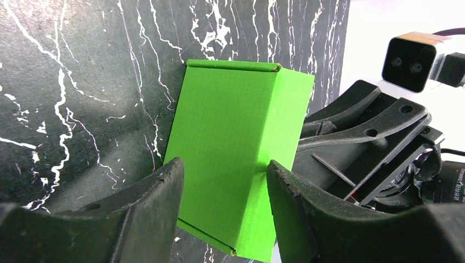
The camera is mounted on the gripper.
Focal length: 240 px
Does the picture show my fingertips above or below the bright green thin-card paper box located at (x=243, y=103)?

below

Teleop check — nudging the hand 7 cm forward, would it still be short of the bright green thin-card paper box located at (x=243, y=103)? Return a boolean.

false

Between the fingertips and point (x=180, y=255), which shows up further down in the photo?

point (x=180, y=255)

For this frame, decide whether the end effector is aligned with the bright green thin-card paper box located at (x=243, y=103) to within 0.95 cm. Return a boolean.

false

